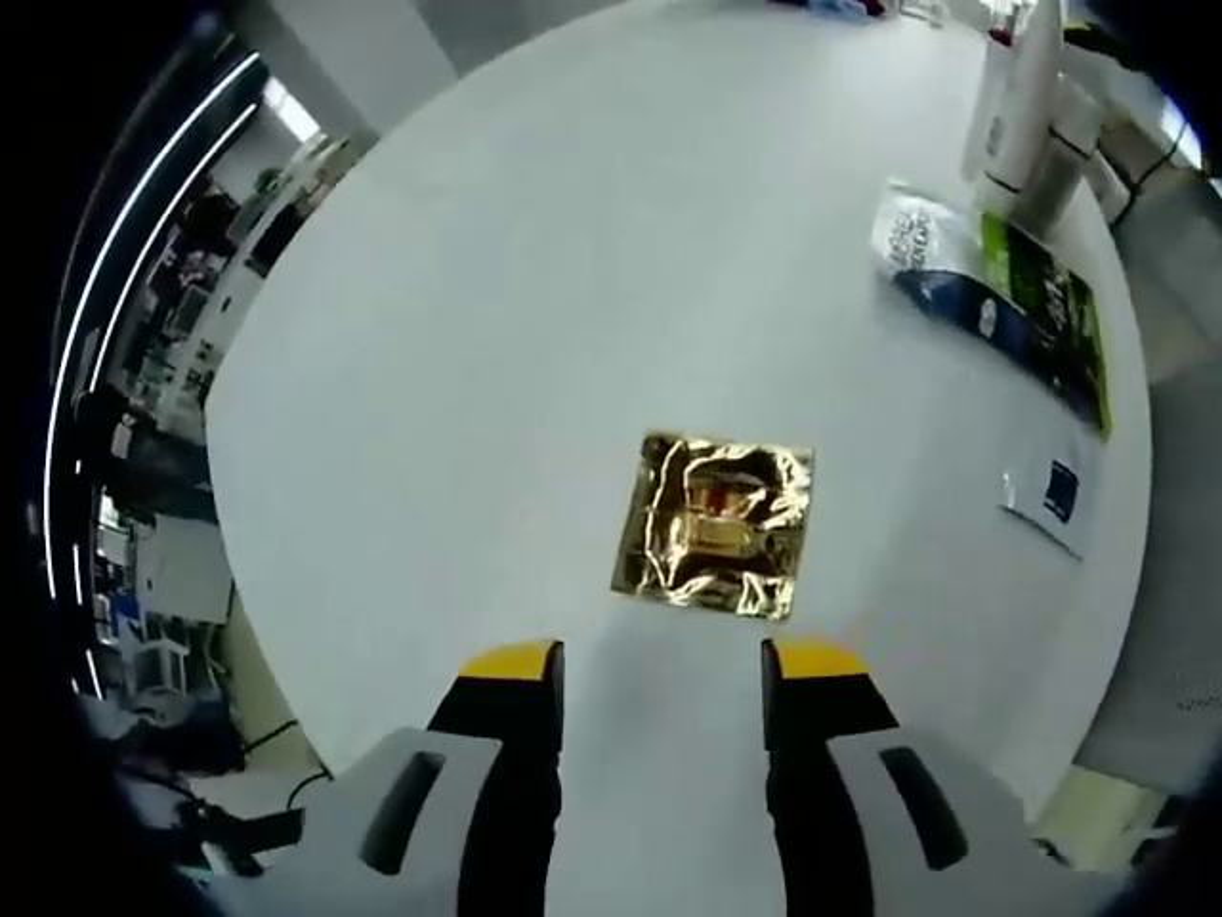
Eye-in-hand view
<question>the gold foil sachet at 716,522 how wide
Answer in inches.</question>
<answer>2.5 in.</answer>
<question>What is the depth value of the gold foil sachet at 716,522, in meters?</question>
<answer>0.142 m.</answer>
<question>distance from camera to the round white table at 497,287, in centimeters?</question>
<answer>20.3 cm.</answer>
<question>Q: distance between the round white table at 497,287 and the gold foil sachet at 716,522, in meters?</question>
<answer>0.177 m.</answer>
